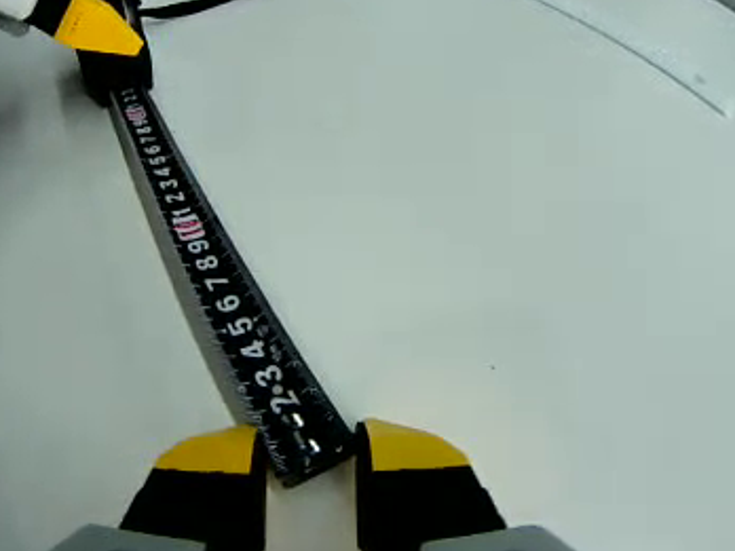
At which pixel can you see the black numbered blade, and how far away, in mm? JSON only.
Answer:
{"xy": [216, 286], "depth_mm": 144}

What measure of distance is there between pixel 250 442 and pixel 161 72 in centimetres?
25.0

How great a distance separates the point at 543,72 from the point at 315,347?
0.785 ft

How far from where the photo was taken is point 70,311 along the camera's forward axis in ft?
0.478

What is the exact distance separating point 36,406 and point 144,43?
0.207 metres

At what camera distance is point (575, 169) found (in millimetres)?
206

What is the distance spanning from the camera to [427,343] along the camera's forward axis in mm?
151

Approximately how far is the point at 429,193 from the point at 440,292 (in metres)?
0.051

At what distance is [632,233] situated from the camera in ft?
0.604

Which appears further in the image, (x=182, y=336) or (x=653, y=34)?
(x=653, y=34)

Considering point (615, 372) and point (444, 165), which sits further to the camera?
point (444, 165)

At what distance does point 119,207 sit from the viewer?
0.177 m

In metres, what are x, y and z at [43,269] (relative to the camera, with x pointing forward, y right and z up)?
(0.155, -0.137, -0.002)

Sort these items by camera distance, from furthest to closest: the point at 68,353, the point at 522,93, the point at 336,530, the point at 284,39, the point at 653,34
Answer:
the point at 653,34 → the point at 284,39 → the point at 522,93 → the point at 68,353 → the point at 336,530

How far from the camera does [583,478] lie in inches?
4.88

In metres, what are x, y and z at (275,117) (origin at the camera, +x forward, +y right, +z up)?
(0.217, -0.047, 0.082)

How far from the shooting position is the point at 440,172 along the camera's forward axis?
0.199 metres

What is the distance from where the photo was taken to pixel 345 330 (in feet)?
0.498
